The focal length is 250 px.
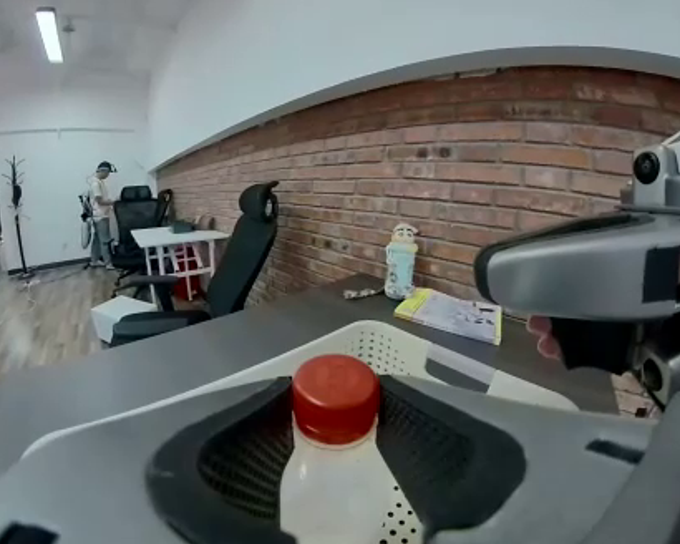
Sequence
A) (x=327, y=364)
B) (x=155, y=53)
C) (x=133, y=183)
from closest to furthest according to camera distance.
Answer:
(x=327, y=364), (x=155, y=53), (x=133, y=183)

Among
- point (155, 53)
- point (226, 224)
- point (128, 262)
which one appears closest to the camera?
point (226, 224)

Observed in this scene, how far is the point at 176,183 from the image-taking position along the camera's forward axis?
2524mm

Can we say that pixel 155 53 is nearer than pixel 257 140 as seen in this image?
No

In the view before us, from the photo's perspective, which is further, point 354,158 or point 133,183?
point 133,183

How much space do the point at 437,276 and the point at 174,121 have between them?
8.939 ft

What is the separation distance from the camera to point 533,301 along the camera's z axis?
0.085 meters

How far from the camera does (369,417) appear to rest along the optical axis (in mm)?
102

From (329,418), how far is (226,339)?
46.5 cm

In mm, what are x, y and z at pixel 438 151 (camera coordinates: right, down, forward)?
(303, -361, 687)

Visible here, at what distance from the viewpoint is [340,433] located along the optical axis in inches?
3.89

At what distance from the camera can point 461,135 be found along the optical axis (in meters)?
0.630

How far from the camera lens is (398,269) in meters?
0.720

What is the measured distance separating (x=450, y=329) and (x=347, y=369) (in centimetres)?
54.7

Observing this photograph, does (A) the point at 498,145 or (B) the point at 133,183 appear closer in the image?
(A) the point at 498,145

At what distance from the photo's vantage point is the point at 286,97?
2.876 feet

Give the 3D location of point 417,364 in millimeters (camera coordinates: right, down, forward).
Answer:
(88, 105, 273)

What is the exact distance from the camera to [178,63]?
5.892ft

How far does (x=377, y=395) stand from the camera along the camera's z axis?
0.104 metres

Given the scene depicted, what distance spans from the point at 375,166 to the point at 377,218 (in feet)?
0.607

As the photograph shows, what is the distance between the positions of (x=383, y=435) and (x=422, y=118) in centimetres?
84.5

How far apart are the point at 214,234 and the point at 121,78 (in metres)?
3.935

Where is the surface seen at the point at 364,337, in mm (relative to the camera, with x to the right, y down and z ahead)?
(30, 83, 311)
